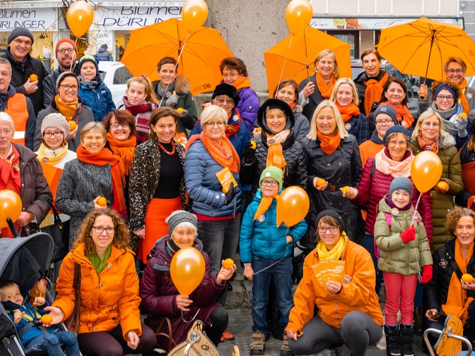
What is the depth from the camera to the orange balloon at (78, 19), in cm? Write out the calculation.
Edges: (80, 0), (80, 37)
True size across the line of sight ≈ 37.7 cm
Size in the image = 37 - 0 = 37 px
Focal length ≈ 790 px
Distance from the camera = focal length · true size / size in the image = 790 · 37.7 / 37 = 804.9 cm
